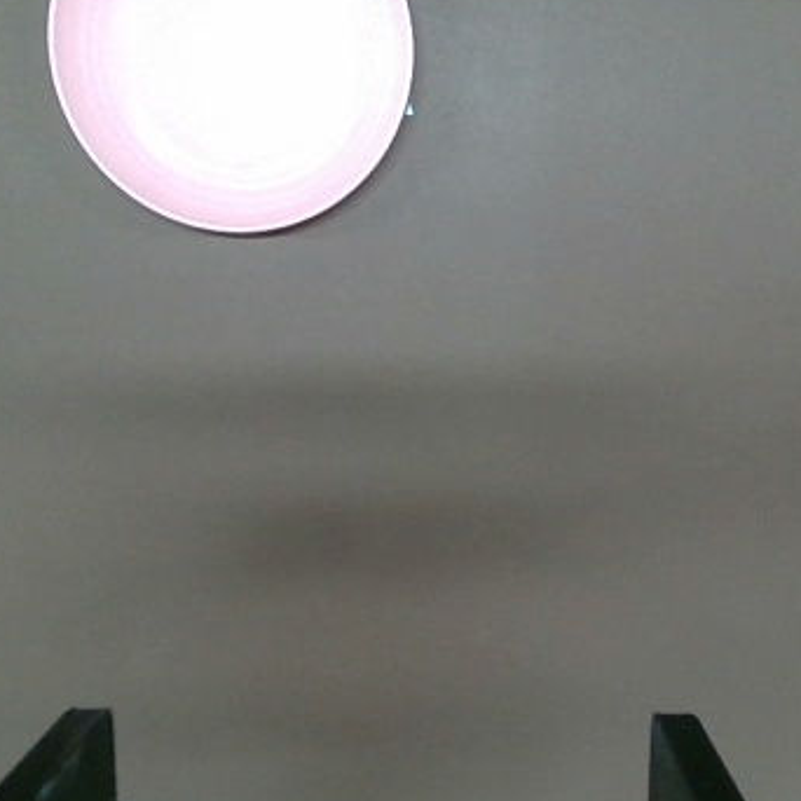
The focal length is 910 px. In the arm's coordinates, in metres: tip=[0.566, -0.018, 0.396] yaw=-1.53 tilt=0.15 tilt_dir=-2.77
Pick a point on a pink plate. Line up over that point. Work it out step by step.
Pink plate: pixel (228, 43)
Where the gripper would land: (394, 342)
Gap right in the image ≈ -0.088 m
Gap up in the image ≈ 0.175 m
Image right, in the arm's axes = (cos(yaw), sin(yaw)) = (cos(-1.53), sin(-1.53)) = (0.041, -0.999)
Image up, in the arm's axes = (-sin(yaw), cos(yaw)) = (0.999, 0.041)
Move = gap right × image right + gap up × image up = -0.088 × (0.041, -0.999) + 0.175 × (0.999, 0.041) = (0.171, 0.095) m
Goal = tip + move = (0.566, -0.018) + (0.171, 0.095) = (0.737, 0.077) m
Length of the move = √(0.171² + 0.095²) = 0.196 m
Already lined up (within 0.02 m)? 0.196 ≥ 0.02, so no
